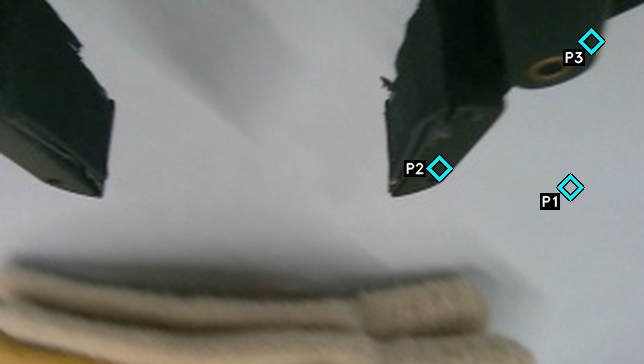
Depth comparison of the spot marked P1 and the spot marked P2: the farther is the spot marked P1.
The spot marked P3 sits 6.3 cm from the camera.
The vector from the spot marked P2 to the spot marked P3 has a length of 3.1 cm.
